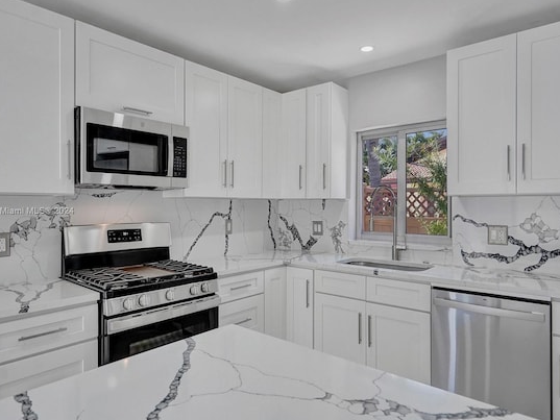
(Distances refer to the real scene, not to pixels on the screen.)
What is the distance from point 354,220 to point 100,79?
2203 millimetres

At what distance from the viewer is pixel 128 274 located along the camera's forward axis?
229 centimetres

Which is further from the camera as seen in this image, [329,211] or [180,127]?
[329,211]

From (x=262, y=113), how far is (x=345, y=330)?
5.80ft

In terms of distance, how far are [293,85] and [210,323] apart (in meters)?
2.21

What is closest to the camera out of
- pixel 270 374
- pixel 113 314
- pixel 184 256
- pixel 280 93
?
pixel 270 374

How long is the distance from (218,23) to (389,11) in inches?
38.5

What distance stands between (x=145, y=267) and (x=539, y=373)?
90.3 inches

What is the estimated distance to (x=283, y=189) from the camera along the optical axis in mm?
3396

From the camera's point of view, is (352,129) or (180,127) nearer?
(180,127)

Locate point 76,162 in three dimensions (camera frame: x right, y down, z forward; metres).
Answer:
(-1.06, -0.25, 2.10)

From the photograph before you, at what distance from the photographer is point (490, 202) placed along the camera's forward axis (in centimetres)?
270

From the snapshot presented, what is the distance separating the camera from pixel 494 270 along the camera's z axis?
2.64 m

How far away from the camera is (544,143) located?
2224mm

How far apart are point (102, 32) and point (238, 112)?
42.5 inches

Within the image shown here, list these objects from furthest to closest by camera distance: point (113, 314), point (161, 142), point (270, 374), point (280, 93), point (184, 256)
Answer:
point (280, 93) → point (184, 256) → point (161, 142) → point (113, 314) → point (270, 374)

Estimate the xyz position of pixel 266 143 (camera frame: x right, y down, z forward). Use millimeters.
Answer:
(-111, -541, 3288)

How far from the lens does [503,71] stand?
7.72 feet

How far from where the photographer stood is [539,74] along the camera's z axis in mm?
2234

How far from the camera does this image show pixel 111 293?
1.97 m

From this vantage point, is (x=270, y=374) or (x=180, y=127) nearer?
(x=270, y=374)

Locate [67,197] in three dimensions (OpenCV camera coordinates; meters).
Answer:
(-1.26, -0.07, 2.38)

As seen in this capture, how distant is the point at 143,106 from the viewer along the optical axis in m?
2.40
